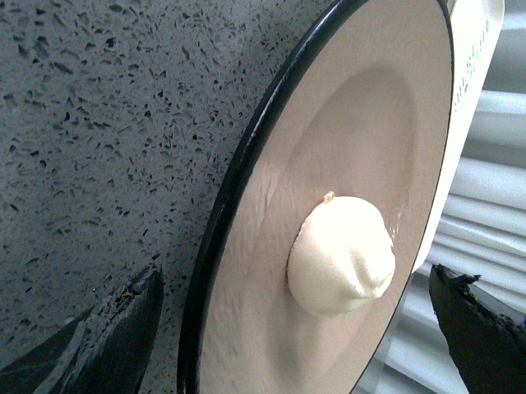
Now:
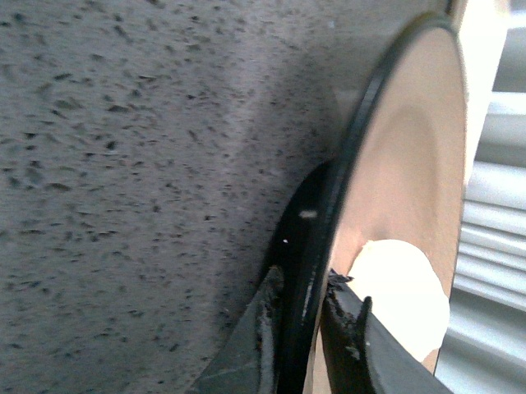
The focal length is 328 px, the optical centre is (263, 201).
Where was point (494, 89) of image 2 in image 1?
[484, 88]
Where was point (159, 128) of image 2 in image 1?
[154, 37]
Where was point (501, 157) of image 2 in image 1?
[488, 155]
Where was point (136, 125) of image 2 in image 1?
[135, 28]
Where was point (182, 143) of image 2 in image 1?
[174, 57]
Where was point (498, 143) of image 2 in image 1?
[485, 141]
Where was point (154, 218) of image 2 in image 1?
[144, 122]
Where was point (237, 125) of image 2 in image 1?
[227, 54]
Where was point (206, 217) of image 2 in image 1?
[193, 136]
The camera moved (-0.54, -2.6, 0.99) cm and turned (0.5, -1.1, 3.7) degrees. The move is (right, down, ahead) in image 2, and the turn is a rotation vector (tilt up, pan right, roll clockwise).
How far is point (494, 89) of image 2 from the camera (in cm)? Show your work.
In image 1: (484, 88)
Lens distortion: small
Corrected for the turn = (484, 88) rotated by (-0.5, 1.1, -3.7) degrees = (485, 75)
Shift in y = 75 - 89 = -14 px
Pixels from centre = 75 - 201 = -126 px
Depth = (focal length * move down - pixels from centre * move ahead) / shift = (328 * (-2.6) - (-126) * 0.99) / (-14) = (-852.8 - (-124.74)) / (-14) = -728.06 / (-14) = 52.0 cm
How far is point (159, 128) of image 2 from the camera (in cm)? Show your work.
In image 1: (154, 37)
Lens distortion: small
Corrected for the turn = (154, 37) rotated by (-0.5, 1.1, -3.7) degrees = (151, 49)
Shift in y = 49 - 128 = -79 px
Pixels from centre = 49 - 201 = -152 px
Depth = (focal length * move down - pixels from centre * move ahead) / shift = (328 * (-2.6) - (-152) * 0.99) / (-79) = (-852.8 - (-150.48)) / (-79) = -702.32 / (-79) = 8.9 cm
